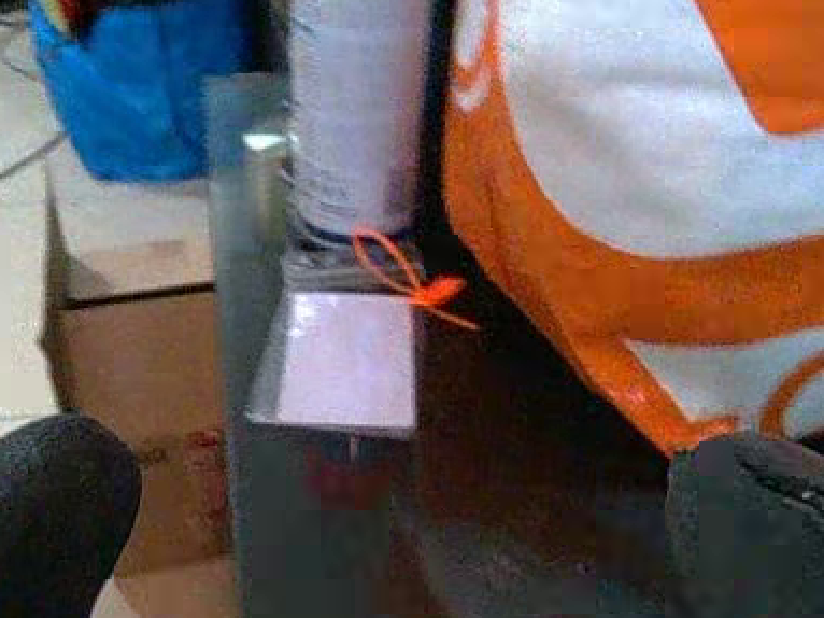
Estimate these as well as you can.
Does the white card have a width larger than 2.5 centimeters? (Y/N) Y
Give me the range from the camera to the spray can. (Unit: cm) That's 34.5 centimeters.
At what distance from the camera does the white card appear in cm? Depth: 36.3 centimeters.
